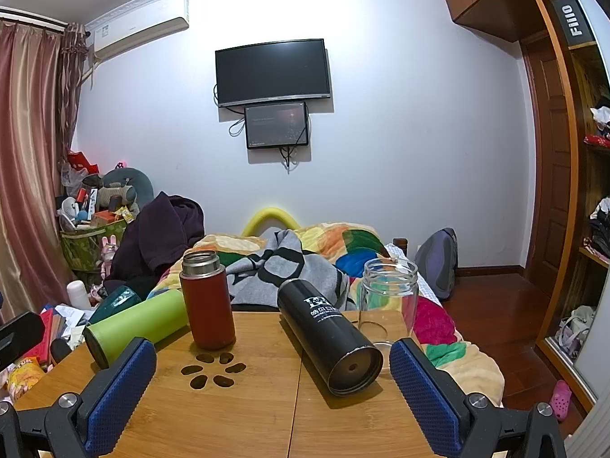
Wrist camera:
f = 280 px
| breadth of the black cup | 2.4in. |
| farther object (the black cup | the table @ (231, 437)) | The black cup. |
